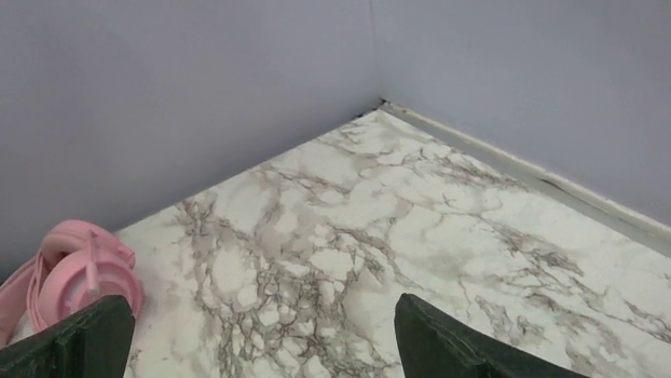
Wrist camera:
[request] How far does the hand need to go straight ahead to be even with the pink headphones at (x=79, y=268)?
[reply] 8.0 in
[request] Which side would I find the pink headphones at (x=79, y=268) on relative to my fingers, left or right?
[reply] Left
